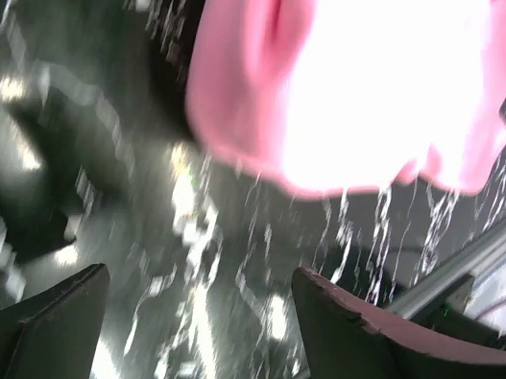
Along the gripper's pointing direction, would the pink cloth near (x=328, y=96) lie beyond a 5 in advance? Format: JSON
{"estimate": false}
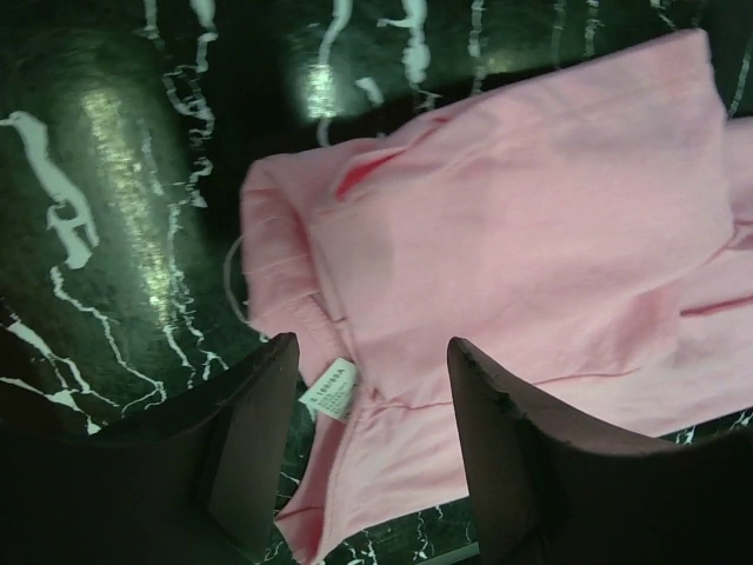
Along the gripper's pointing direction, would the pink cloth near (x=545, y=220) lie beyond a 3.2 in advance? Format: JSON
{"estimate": false}
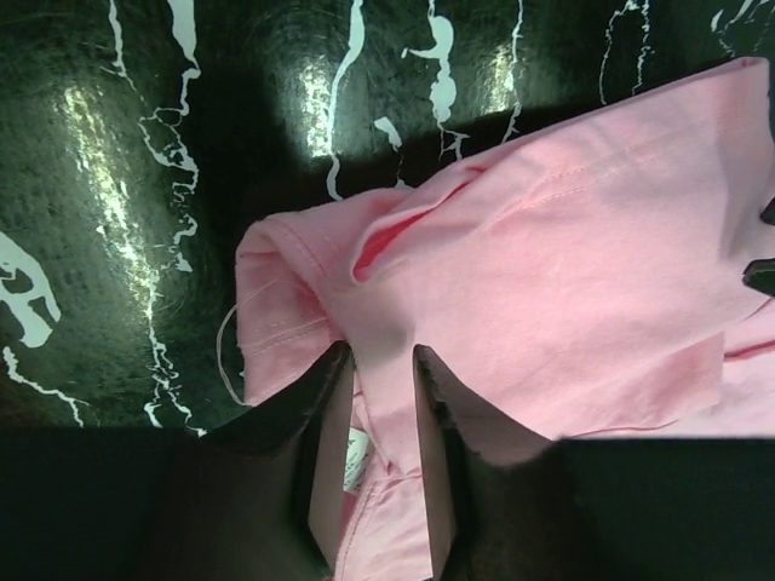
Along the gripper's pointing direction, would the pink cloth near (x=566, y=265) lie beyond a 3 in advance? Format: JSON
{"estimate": false}
